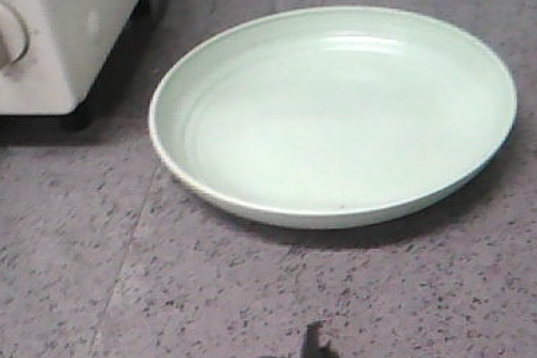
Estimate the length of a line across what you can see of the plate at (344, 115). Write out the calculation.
Real size ≈ 19.1 cm
Edges: (150, 117), (514, 117)
Apparent size = 514 − 150 = 364 px
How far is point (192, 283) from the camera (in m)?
0.333
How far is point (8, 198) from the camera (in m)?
0.392
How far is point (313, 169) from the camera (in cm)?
38.2
